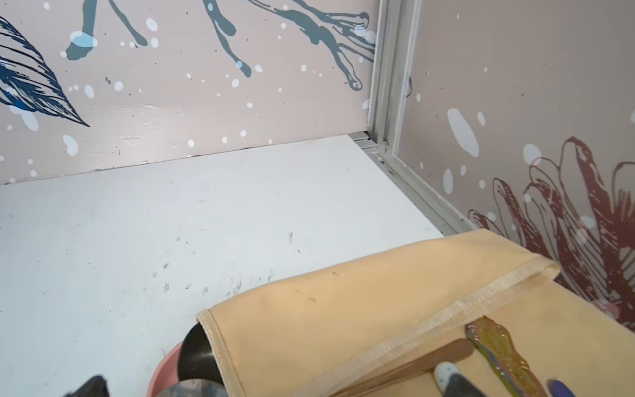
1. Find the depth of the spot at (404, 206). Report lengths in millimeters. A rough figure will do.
About 365 mm.
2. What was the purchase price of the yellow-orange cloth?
The photo cannot show this.
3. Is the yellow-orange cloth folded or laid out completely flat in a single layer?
The cloth is partly folded over.
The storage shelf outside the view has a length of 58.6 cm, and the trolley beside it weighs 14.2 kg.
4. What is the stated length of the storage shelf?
58.6 cm
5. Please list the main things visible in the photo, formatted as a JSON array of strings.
["white surface", "yellow-orange cloth", "brown stick-like object", "multicoloured patterned object", "round dark object", "pink rounded object", "patterned wall panels"]
